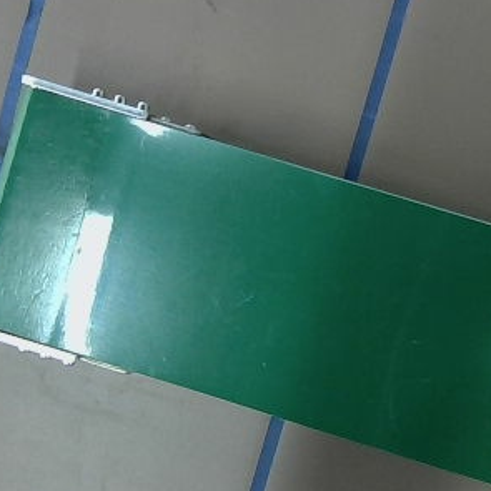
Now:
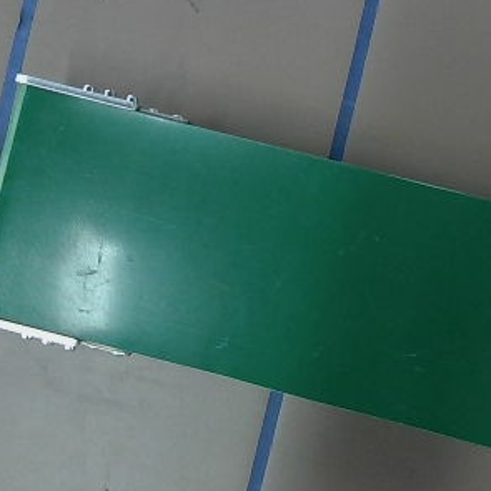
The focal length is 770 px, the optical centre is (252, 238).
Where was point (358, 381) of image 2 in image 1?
[366, 413]
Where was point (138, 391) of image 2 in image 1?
[137, 404]
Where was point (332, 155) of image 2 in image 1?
[347, 173]
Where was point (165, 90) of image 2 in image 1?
[177, 94]
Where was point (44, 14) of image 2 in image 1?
[53, 6]
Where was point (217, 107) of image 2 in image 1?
[231, 113]
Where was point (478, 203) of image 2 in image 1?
out of view
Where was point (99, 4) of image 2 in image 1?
out of view
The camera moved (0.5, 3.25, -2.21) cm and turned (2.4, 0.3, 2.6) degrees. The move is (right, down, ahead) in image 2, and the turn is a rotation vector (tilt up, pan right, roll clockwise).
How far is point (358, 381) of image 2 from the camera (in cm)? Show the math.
Same point in image 1: (366, 413)
Lens distortion: small
With the camera's turn undone = (366, 413) rotated by (-2.4, -0.3, -2.6) degrees = (372, 442)
Disparity in y = 442 − 381 = 61 px
Pixels from centre = 442 − 238 = 204 px
Depth = (focal length × move down − pixels from centre × move ahead) / disparity = (770 × 3.25 − 204 × (-2.21)) / 61 = (2502.5 − (-450.84)) / 61 = 2953.34 / 61 = 48.4 cm
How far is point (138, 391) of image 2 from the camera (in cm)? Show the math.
Same point in image 1: (137, 404)
Lens distortion: small
With the camera's turn undone = (137, 404) rotated by (-2.4, -0.3, -2.6) degrees = (140, 443)
Disparity in y = 443 − 391 = 52 px
Pixels from centre = 443 − 238 = 205 px
Depth = (focal length × move down − pixels from centre × move ahead) / disparity = (770 × 3.25 − 205 × (-2.21)) / 52 = (2502.5 − (-453.05)) / 52 = 2955.55 / 52 = 56.8 cm
